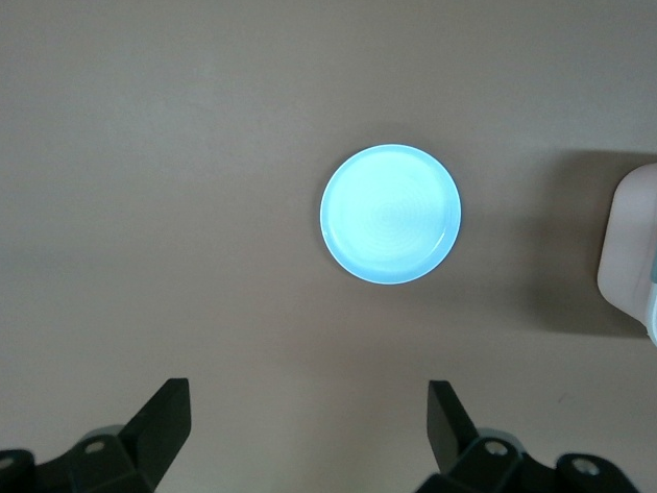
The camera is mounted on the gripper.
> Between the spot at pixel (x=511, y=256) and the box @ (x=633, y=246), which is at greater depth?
the spot at pixel (x=511, y=256)
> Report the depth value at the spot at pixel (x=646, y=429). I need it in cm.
59.9 cm
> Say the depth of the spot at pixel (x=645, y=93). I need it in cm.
51.1 cm
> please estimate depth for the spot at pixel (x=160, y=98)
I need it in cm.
53.3 cm
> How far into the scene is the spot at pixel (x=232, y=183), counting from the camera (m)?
0.551 m
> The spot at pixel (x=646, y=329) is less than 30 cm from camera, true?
no
